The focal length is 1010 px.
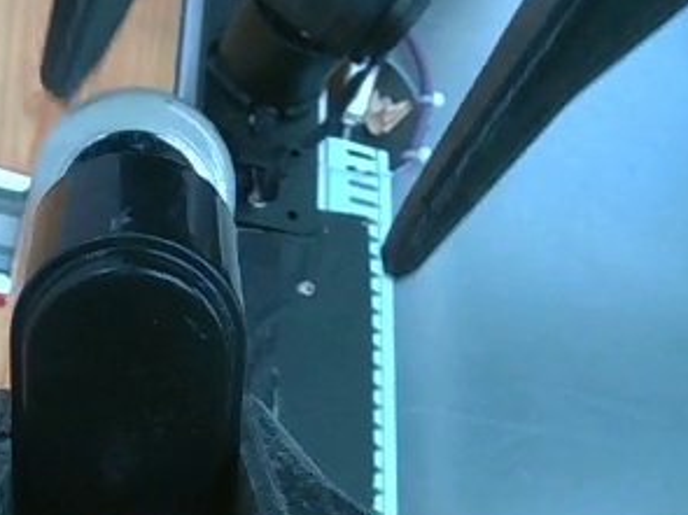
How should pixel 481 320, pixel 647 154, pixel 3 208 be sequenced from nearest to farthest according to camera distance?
pixel 3 208, pixel 481 320, pixel 647 154

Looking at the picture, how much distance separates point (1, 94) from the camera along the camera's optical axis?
0.51 m

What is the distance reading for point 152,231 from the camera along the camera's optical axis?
0.361 feet

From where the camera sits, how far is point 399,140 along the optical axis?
61.2 cm

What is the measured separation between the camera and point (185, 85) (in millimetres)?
561

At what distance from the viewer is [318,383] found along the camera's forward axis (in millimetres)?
513

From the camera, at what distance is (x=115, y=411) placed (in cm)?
11.2

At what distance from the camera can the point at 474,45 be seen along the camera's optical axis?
67.9cm

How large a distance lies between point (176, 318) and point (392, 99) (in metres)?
0.52

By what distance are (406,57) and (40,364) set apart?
562 mm

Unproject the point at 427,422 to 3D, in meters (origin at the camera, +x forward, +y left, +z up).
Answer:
(0.537, -0.041, -0.086)

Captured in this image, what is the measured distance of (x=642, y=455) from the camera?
59.5 cm

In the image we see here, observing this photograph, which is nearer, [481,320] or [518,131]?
[518,131]

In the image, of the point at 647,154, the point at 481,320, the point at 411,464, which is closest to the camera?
the point at 411,464

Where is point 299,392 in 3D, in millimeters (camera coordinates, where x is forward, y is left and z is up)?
(506, 24, -67)

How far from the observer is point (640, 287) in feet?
2.14

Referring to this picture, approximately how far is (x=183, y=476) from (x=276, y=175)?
437mm

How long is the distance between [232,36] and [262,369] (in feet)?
0.59

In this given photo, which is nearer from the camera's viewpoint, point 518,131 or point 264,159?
point 518,131

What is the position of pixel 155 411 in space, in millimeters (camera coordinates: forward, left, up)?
(113, 22, -18)

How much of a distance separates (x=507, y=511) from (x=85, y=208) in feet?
1.50

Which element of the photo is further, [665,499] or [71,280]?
[665,499]

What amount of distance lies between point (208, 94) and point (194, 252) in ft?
1.50
